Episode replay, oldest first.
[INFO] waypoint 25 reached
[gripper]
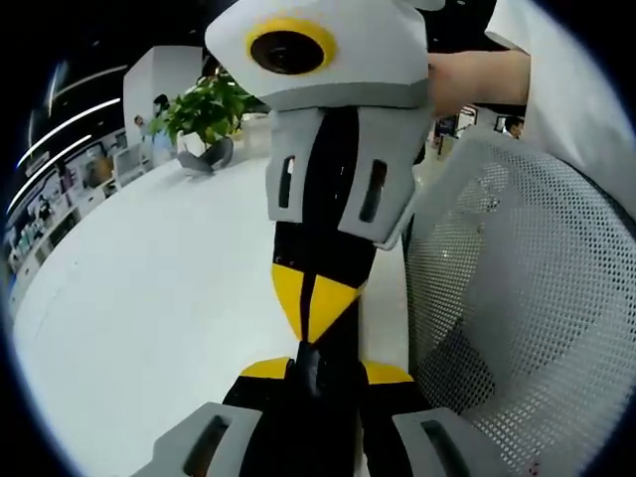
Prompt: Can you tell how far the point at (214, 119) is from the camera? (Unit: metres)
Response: about 0.437 m

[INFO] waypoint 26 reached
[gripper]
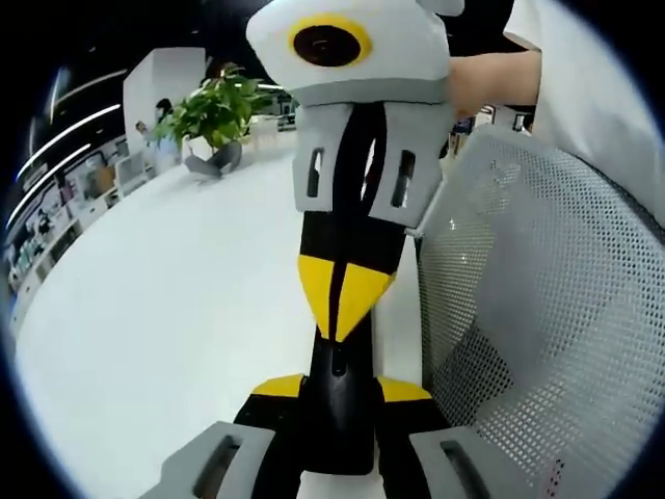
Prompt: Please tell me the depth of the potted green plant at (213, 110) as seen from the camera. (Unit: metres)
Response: about 0.396 m

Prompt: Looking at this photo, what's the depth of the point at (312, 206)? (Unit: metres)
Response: about 0.102 m

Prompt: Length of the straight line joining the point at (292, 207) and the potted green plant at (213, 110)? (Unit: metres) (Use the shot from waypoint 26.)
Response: about 0.440 m

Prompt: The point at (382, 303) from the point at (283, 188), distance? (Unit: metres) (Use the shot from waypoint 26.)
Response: about 0.309 m

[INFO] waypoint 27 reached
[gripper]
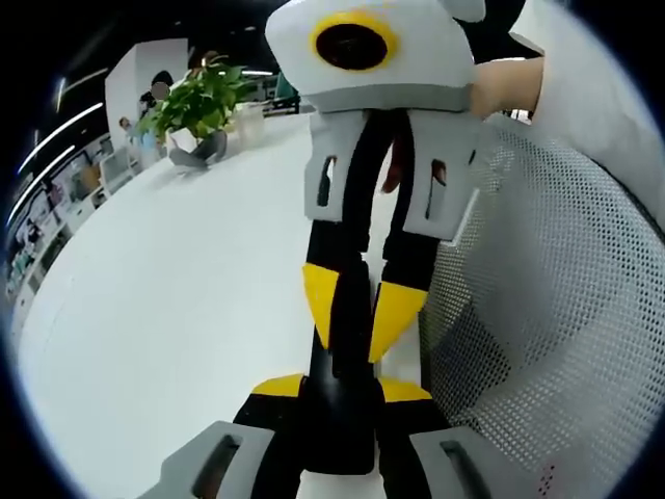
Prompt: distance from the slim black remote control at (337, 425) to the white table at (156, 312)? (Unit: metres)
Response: about 0.198 m

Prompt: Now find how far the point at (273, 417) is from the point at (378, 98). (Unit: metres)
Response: about 0.132 m

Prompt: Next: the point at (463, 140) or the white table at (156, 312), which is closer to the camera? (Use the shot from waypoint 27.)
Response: the point at (463, 140)

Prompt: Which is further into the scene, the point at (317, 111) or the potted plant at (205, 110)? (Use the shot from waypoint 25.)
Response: the potted plant at (205, 110)

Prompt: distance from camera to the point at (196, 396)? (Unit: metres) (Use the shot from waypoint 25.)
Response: about 0.099 m

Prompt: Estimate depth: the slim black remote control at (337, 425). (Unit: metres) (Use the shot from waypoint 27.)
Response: about 0.085 m

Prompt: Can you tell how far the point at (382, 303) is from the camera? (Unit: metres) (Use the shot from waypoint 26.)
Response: about 0.177 m

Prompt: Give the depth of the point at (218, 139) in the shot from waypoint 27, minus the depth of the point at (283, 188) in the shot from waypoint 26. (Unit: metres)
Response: 0.060 m

